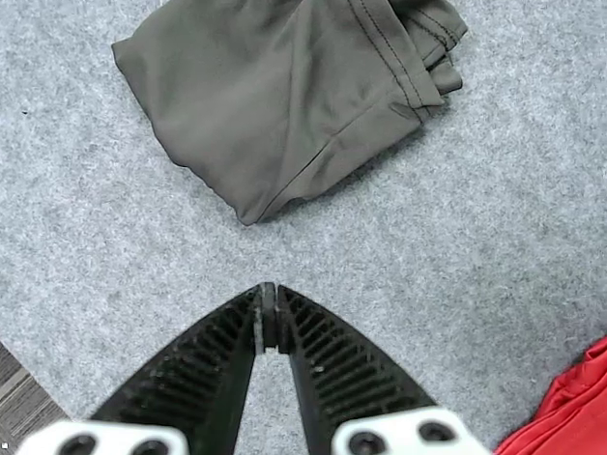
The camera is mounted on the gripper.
Operator: What's the depth of the crumpled grey shirt at (285, 94) in this frame? Report lengths in mm. Just the number.
Robot: 258
Operator: What's the range from the camera to the red shirt at (569, 417)? Report lengths in mm. Just the number.
Robot: 269
Operator: Say the depth of the spot at (448, 57). Report lengths in mm. Just the number.
Robot: 267
Operator: I need to know if the spot at (183, 69) is closer than 100 millimeters to the camera.
Robot: nope
Operator: What's the distance to the spot at (382, 289) from the camera position? Report lengths in mm. Just the number.
Robot: 288
Operator: Is distance camera to the spot at (495, 403) smaller than 350 millimeters?
Robot: yep
